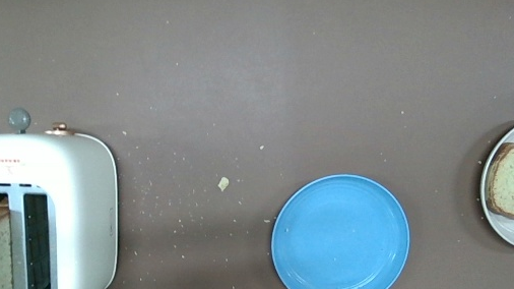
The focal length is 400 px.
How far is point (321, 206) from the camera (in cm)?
57.2
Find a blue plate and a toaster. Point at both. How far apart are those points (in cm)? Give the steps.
Blue plate: at (339, 240), depth: about 58.1 cm
Toaster: at (55, 176), depth: about 40.9 cm
Gap in the image plane: about 35.6 cm
Depth gap = 58.1 - 40.9 = 17.2 cm
Straight-line distance = sqrt(gap in the image plane^2 + depth gap^2) = sqrt(35.6^2 + 17.2^2) = 39.5 cm
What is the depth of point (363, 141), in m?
0.564
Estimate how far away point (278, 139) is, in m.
0.563
